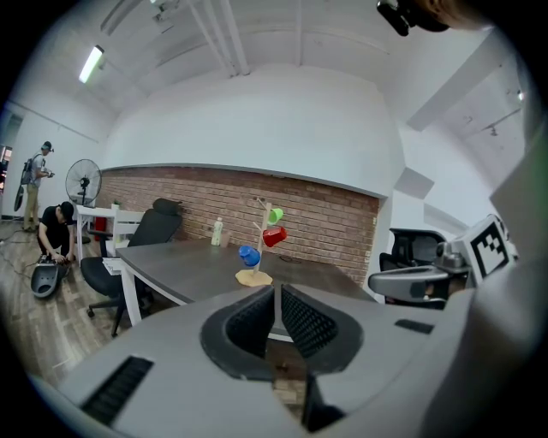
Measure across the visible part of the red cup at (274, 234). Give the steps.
Physical size ~ 9.0 cm
Edge pixels: (264, 240), (284, 230)
Size in pixels = sqrt((284 - 264)**2 + (240 - 230)**2) = 22 px
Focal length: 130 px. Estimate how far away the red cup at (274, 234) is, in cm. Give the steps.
Distance from the camera = focal length * physical size / size in pixels = 130 * 9.0 / 22 = 53.2 cm
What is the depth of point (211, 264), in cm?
58.4
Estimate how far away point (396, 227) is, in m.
0.826
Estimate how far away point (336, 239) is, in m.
1.053
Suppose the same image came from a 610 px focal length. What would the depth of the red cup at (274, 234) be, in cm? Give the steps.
Distance from the camera = focal length * physical size / size in pixels = 610 * 9.0 / 22 = 249.5 cm
